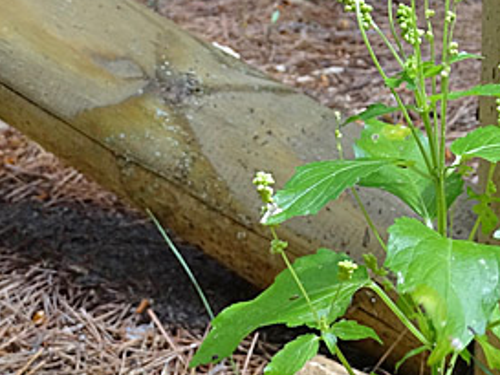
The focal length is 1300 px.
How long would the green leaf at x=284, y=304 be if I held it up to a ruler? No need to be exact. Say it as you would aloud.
Seventy-two millimetres
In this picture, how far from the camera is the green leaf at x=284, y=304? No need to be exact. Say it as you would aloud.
Four hundred ninety millimetres
